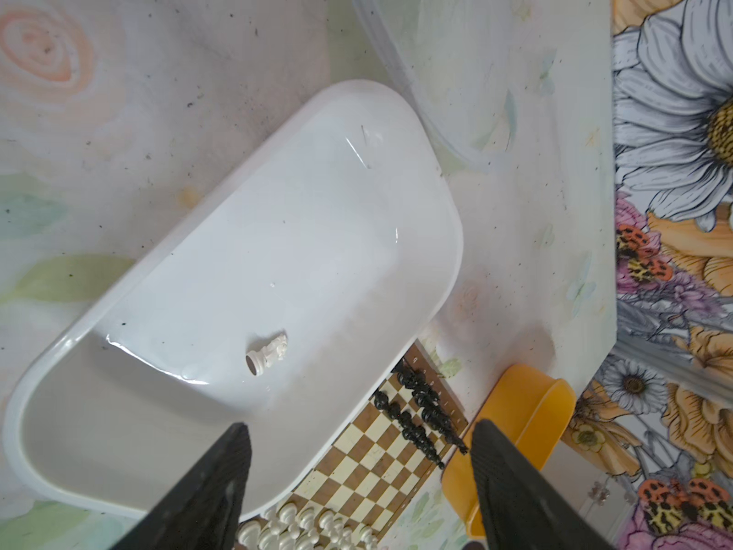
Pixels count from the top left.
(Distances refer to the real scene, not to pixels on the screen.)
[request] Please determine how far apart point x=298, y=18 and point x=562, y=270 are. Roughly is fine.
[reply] Approximately 483 millimeters.
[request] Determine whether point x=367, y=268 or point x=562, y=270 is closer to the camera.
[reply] Point x=367, y=268.
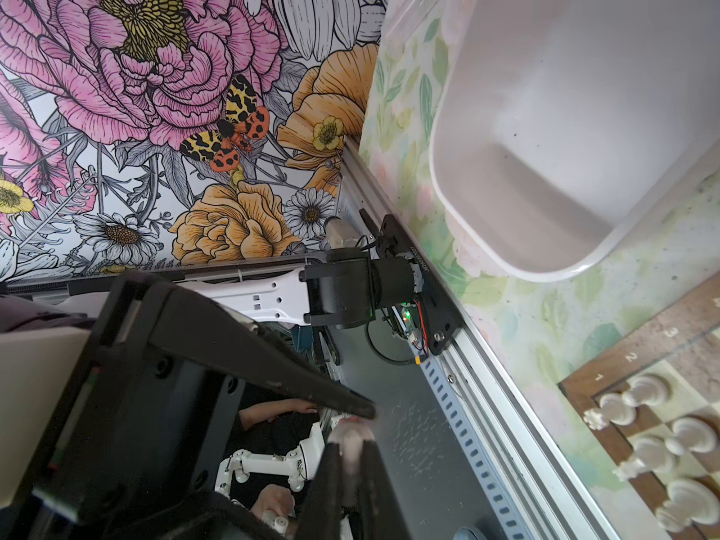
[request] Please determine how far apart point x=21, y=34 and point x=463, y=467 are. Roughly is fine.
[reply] Approximately 717 millimeters.
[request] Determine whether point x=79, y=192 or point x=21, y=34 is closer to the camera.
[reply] Point x=21, y=34.
